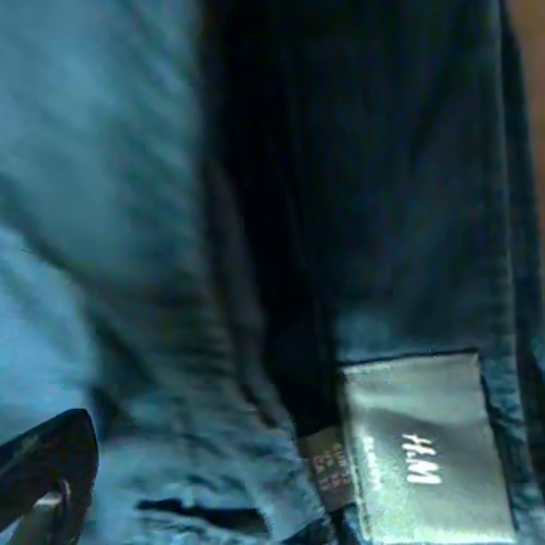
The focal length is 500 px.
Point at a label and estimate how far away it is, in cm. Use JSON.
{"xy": [409, 438], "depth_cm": 11.9}
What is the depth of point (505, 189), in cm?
10.5
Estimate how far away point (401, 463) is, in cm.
12.1
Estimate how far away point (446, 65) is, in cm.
10.3
